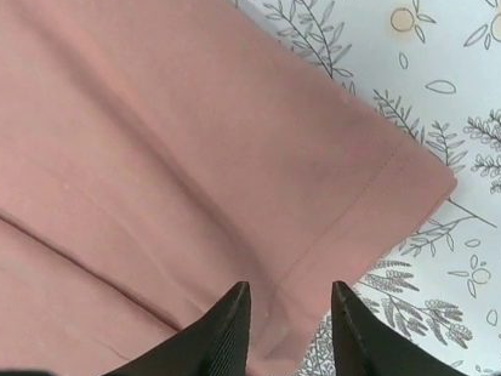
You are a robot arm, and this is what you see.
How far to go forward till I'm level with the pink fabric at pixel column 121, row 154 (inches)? 2.9 in from the fingertips.
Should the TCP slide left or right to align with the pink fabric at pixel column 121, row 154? Left, as far as I can tell.
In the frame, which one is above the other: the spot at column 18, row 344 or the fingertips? In the frame, the fingertips are above the spot at column 18, row 344.
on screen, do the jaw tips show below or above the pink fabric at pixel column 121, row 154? The jaw tips appear below the pink fabric at pixel column 121, row 154 in the photo.
